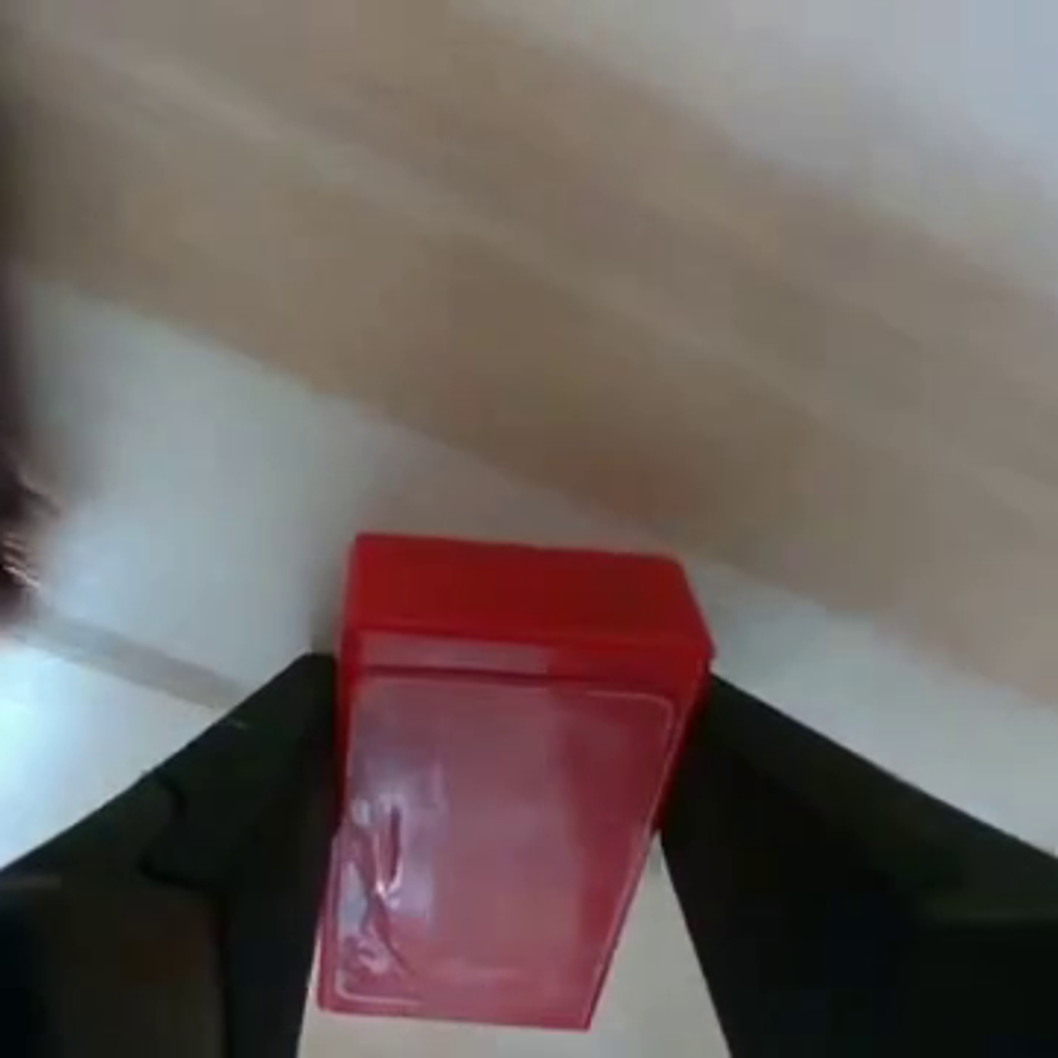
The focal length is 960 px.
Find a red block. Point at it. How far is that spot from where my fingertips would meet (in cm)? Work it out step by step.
Where the fingertips would meet: pixel (499, 700), depth ≈ 10.9 cm
Red block: pixel (524, 650), depth ≈ 8.2 cm
Ahead = object depth - fingertip depth = 8.2 - 10.9 = -2.7 cm
Right of the fingertips ≈ 0.0 cm
Down from the fingertips ≈ -0.9 cm
Total distance = sqrt(ahead^2 + right^2 + down^2) = sqrt((-2.7)^2 + 0.0^2 + (-0.9)^2) = 2.8 cm
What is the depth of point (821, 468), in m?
0.09
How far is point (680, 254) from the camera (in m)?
0.09
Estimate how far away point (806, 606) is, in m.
0.10
